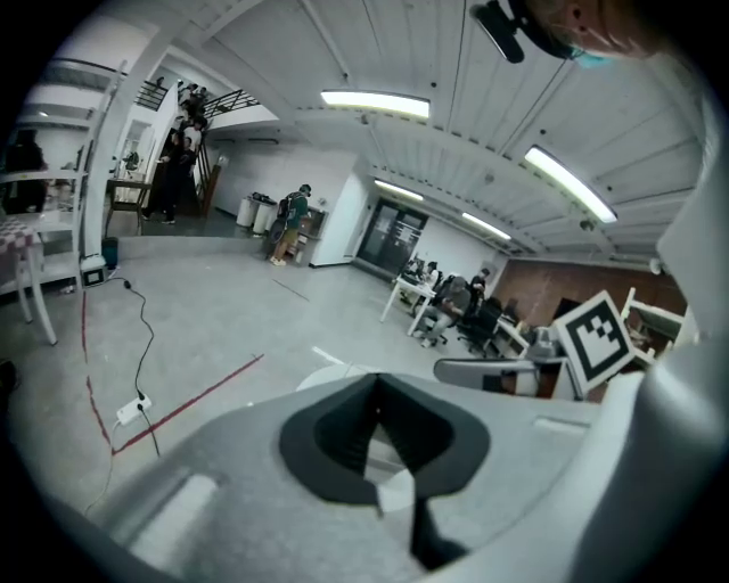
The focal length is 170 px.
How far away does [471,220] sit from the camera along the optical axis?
396.8 centimetres

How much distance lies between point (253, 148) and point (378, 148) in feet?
11.71

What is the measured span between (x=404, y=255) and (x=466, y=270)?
6.783 feet

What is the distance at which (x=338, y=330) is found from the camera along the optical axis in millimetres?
2022

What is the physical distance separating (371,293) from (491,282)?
13.609ft

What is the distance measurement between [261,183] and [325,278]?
3.04 m

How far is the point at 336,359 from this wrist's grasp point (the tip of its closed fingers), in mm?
1621

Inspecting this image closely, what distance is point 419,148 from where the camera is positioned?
2294 mm

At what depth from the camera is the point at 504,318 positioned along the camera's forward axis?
3350mm

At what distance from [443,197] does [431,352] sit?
11.041 feet

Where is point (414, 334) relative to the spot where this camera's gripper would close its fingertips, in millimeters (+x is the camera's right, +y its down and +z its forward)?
(704, 682, 2641)

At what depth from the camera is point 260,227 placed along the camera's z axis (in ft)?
11.09

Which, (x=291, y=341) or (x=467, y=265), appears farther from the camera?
(x=467, y=265)

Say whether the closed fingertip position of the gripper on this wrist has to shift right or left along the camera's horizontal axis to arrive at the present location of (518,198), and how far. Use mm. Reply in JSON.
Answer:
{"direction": "right", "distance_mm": 2509}

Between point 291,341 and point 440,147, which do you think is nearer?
point 291,341

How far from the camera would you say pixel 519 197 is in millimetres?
2137

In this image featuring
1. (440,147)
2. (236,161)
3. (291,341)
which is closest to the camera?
(291,341)

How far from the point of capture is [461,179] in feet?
8.65

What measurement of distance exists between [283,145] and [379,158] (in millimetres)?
2485

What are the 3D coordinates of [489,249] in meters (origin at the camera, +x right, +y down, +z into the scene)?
(3.832, -1.301, 4.875)

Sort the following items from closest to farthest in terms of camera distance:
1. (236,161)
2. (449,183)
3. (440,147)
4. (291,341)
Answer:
1. (291,341)
2. (440,147)
3. (449,183)
4. (236,161)

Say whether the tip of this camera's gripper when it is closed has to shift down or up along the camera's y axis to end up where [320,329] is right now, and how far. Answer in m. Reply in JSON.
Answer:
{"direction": "down", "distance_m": 0.400}

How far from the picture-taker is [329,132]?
252.8cm

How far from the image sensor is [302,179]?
130.72 inches

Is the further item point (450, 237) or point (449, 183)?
point (450, 237)

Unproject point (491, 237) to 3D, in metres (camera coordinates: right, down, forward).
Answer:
(3.566, -1.560, 4.378)

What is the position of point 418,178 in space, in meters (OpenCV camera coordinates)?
(1.063, -2.506, 3.383)
